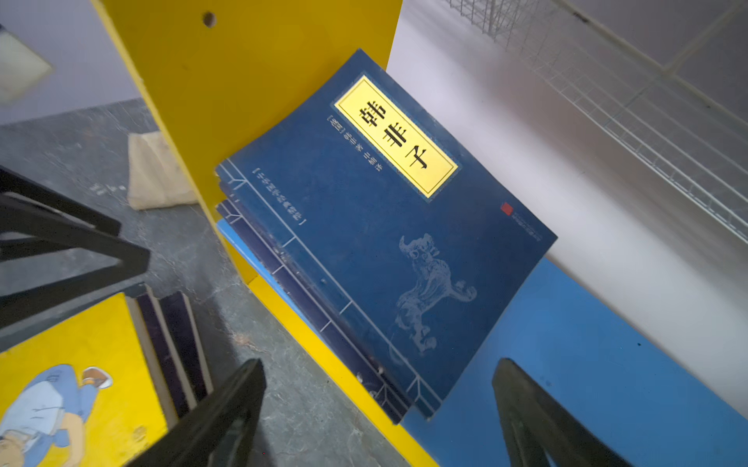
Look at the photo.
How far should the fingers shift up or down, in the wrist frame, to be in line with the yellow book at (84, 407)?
115 millimetres down

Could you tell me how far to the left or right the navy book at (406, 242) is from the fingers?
20 millimetres right

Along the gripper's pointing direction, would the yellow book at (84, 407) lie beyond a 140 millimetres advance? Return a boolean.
false

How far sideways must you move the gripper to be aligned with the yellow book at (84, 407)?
218 millimetres left

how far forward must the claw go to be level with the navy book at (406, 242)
77 millimetres

